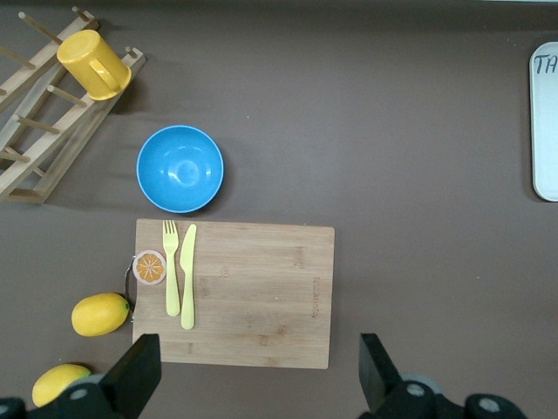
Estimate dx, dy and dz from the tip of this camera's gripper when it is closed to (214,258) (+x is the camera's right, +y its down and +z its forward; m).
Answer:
(-0.102, 0.013, 0.397)

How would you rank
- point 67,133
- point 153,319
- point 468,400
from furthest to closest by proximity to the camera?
point 153,319 → point 67,133 → point 468,400

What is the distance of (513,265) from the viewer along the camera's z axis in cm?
57.2

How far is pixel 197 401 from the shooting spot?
57.3 centimetres

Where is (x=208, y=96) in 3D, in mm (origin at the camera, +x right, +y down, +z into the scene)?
(-124, -198, 572)

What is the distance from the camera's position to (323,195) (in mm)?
573

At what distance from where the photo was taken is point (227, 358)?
1.846 ft

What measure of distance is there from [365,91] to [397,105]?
58 mm

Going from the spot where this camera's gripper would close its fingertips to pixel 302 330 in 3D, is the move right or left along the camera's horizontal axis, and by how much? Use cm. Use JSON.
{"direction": "right", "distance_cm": 4.6}

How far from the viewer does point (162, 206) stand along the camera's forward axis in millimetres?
525

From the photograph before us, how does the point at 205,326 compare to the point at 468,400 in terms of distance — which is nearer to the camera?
the point at 468,400

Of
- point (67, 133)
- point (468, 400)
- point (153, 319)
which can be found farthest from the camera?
point (153, 319)

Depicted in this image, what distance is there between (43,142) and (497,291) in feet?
2.516

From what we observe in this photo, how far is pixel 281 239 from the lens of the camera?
56.1cm

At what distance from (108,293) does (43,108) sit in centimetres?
33.7

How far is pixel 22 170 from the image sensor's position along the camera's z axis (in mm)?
489

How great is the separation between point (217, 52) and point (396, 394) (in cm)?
59.0

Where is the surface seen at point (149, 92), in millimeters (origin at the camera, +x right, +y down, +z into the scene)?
(-225, -205, 572)

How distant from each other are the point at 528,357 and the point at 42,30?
3.095 feet

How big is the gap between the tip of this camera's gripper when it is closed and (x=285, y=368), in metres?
0.455

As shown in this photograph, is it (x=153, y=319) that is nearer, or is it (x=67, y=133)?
(x=67, y=133)

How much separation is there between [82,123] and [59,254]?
8.89 inches

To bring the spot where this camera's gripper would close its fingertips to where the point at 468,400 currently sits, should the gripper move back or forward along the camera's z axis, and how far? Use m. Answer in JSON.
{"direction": "back", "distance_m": 0.066}

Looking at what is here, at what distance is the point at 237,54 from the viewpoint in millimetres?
571

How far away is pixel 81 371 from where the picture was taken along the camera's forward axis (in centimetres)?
54.5

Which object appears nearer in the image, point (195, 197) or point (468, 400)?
point (468, 400)

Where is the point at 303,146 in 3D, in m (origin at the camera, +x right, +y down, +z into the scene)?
(0.037, -0.114, 0.572)
